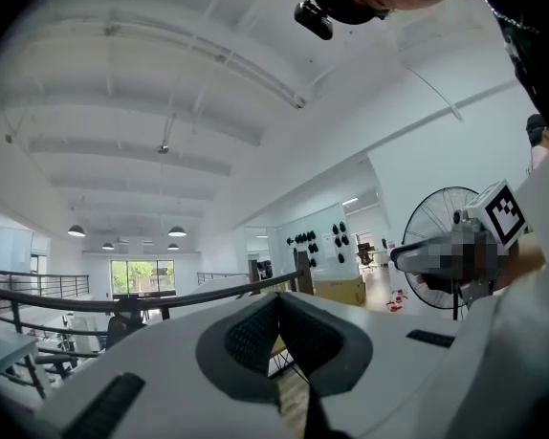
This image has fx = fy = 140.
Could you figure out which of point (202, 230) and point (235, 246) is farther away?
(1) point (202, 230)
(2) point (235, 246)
1

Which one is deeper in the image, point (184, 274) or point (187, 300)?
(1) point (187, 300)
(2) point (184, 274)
2

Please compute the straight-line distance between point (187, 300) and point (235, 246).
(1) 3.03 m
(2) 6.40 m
1

